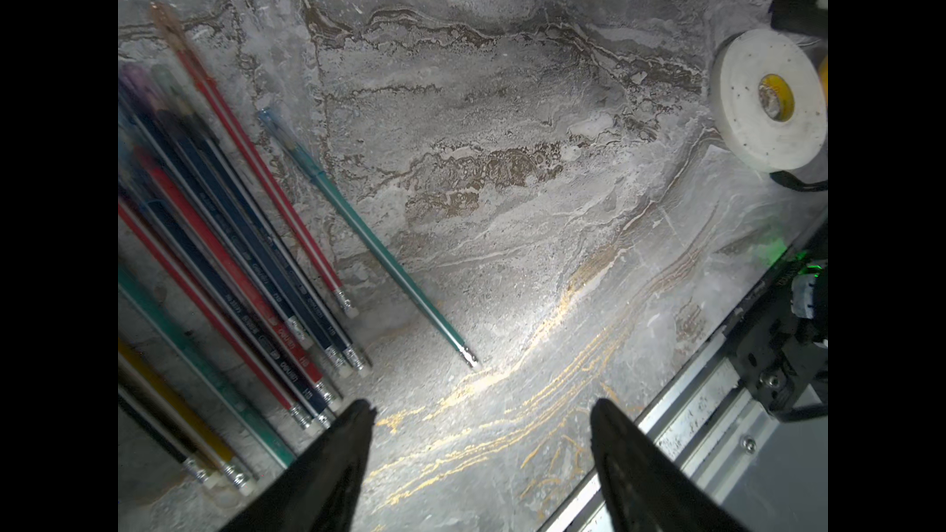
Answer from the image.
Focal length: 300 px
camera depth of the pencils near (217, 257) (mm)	170
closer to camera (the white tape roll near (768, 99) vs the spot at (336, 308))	spot at (336, 308)
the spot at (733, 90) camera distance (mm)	238
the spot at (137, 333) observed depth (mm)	165
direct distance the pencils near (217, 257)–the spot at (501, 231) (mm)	166
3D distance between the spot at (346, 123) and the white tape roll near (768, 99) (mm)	360
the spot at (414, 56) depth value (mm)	198
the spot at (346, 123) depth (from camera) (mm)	189
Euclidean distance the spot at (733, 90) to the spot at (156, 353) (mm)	437
